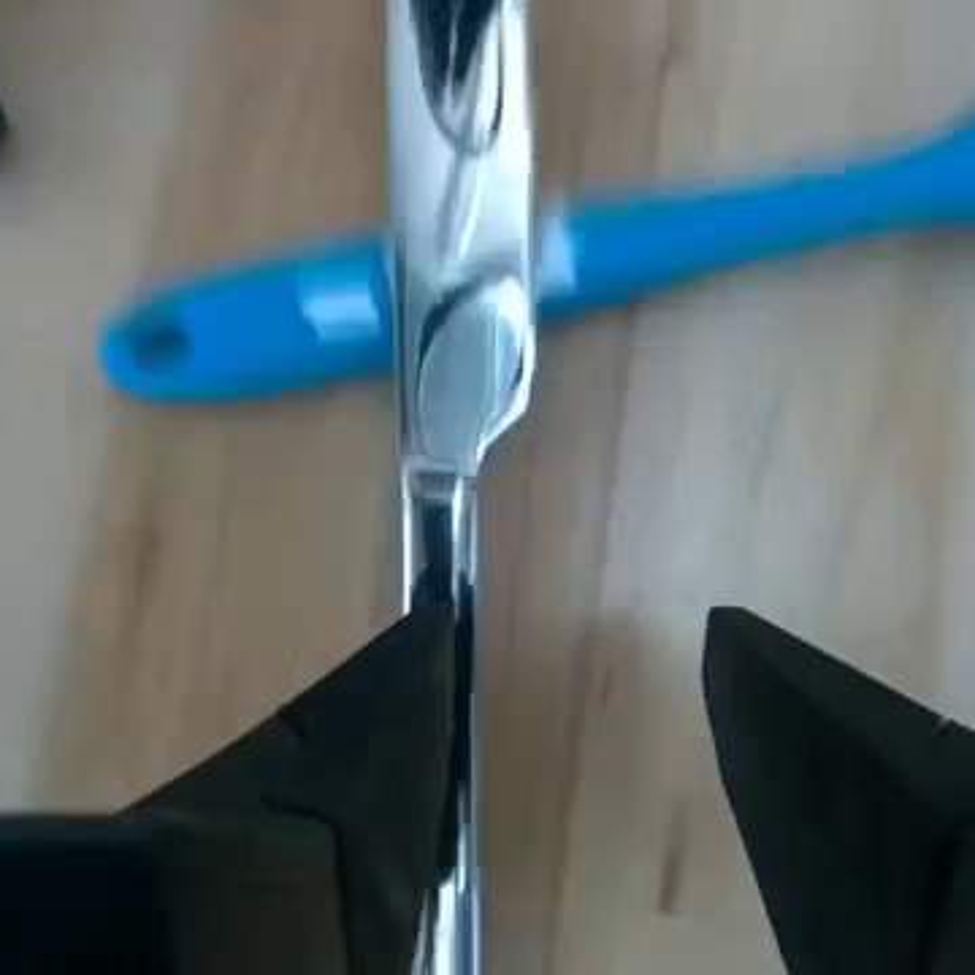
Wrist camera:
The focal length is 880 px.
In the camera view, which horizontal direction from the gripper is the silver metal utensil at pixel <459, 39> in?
Left
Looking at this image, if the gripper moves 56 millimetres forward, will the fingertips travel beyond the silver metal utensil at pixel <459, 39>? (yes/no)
Yes
